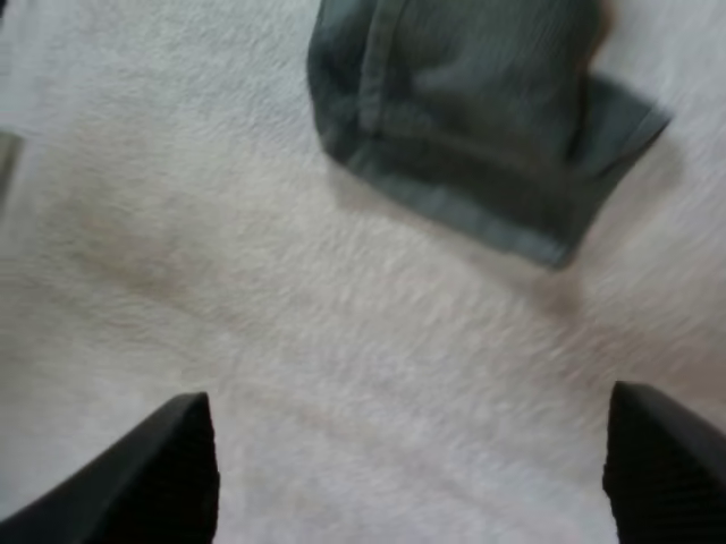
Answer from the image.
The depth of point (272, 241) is 41.1 cm.
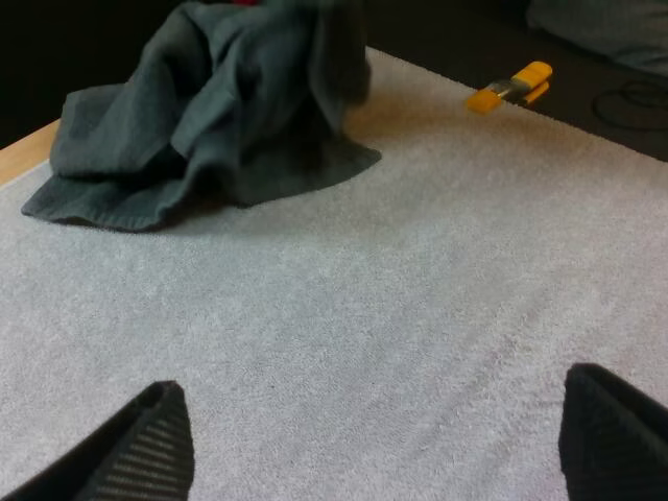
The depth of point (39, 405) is 43.1 cm.
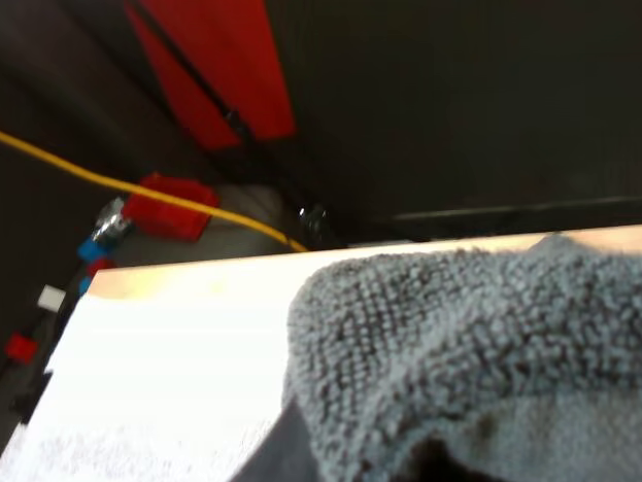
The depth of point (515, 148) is 120.2 cm.
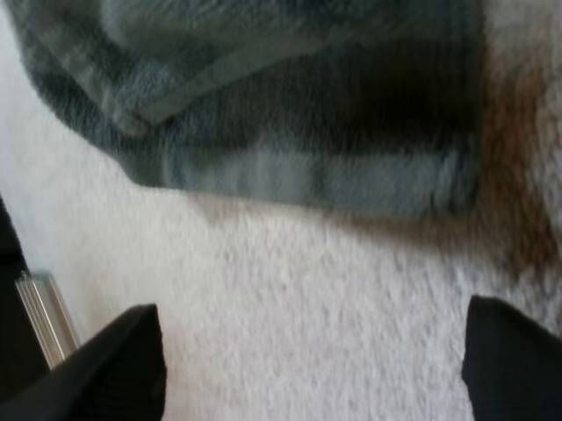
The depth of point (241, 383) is 25.3 cm.
